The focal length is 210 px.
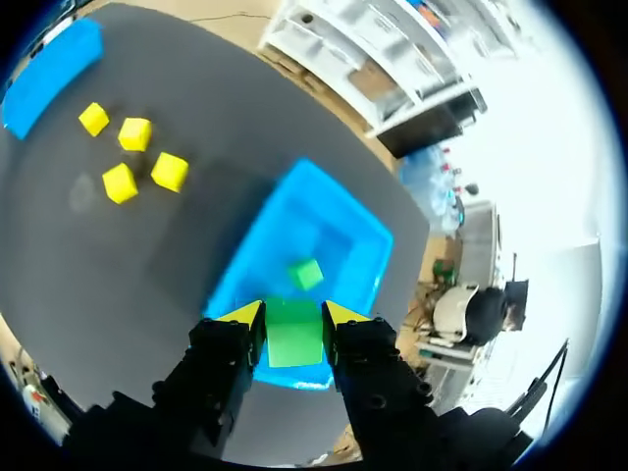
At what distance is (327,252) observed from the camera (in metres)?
0.29

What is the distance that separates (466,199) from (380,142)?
47.22 inches

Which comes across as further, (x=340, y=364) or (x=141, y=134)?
(x=141, y=134)

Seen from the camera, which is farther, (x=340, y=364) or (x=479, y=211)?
(x=479, y=211)

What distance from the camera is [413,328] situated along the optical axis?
1329 mm

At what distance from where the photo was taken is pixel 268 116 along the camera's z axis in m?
0.28

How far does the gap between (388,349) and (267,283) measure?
7.80 inches

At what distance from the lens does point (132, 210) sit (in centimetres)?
18.2

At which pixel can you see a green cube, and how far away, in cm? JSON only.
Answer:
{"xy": [295, 340], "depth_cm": 9.8}

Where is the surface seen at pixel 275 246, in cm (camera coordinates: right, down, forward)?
(-3.3, 2.2, 25.7)

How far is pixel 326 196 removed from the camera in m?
0.25

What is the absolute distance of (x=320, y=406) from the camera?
0.27m

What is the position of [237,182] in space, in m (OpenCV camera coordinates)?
(-0.080, -0.059, 0.247)

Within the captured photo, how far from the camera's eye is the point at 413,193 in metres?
1.33

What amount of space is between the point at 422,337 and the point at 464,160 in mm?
1604

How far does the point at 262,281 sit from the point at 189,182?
5.90 inches

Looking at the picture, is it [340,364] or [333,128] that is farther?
[333,128]

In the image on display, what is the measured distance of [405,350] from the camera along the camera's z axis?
4.229ft
